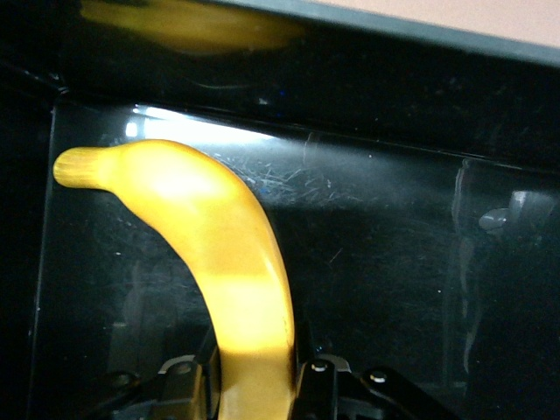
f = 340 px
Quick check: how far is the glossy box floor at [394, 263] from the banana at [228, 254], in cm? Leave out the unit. 9.2
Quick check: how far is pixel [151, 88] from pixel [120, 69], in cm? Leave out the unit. 1.8
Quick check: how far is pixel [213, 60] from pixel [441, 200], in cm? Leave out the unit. 12.8
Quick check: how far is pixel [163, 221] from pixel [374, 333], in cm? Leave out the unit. 12.2
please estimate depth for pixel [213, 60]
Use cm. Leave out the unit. 10.7
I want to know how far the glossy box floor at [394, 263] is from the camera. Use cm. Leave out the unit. 17.4
